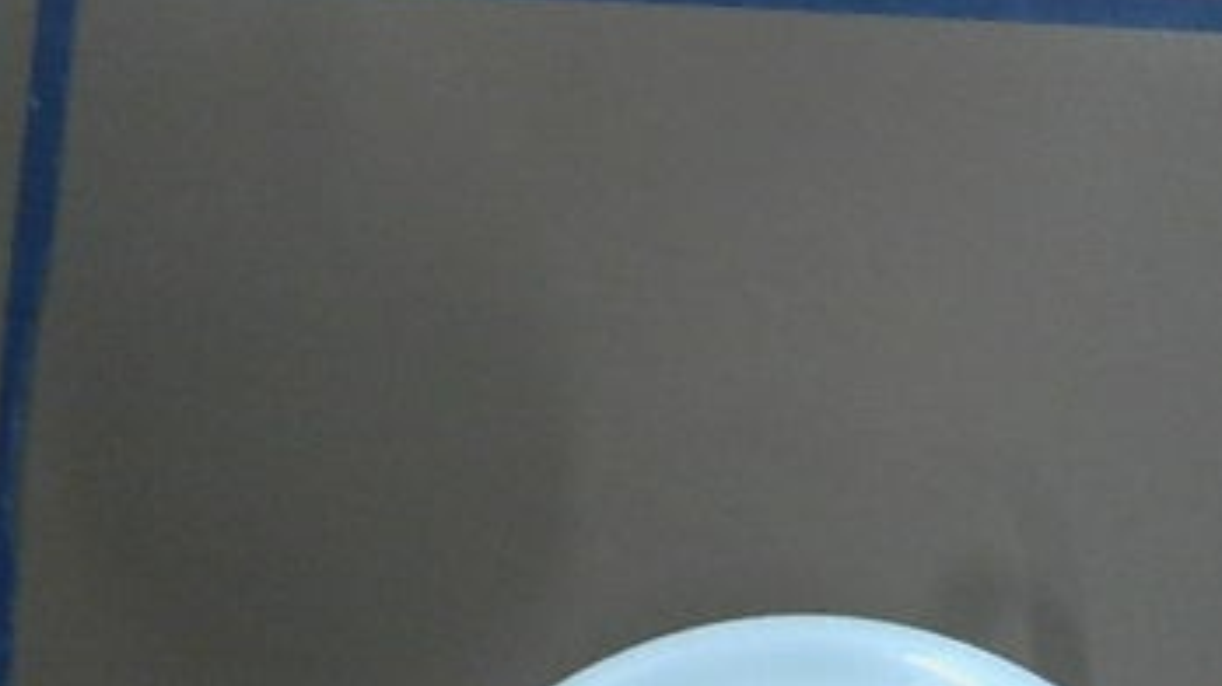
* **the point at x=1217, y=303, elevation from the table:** 0.000 m.
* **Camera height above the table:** 0.371 m.
